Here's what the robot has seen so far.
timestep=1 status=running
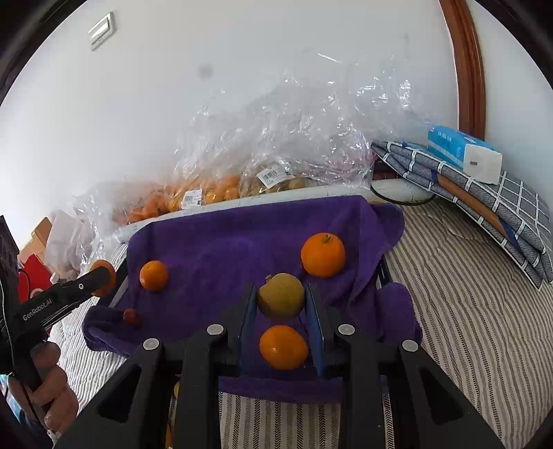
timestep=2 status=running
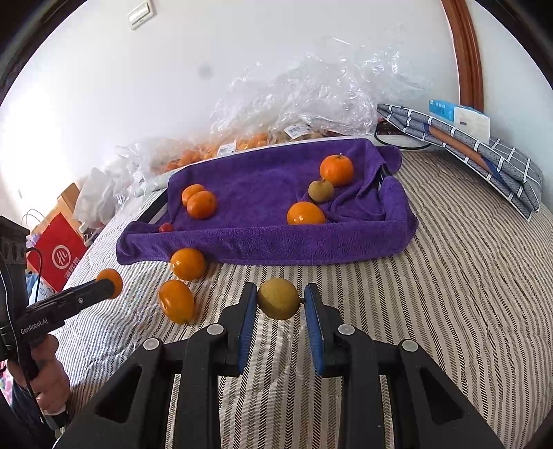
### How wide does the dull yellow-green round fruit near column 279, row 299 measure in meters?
0.025m.

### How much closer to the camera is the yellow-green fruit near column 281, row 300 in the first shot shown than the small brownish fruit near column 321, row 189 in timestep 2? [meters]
0.121m.

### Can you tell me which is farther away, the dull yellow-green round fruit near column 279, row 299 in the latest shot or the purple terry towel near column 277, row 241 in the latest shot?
The purple terry towel.

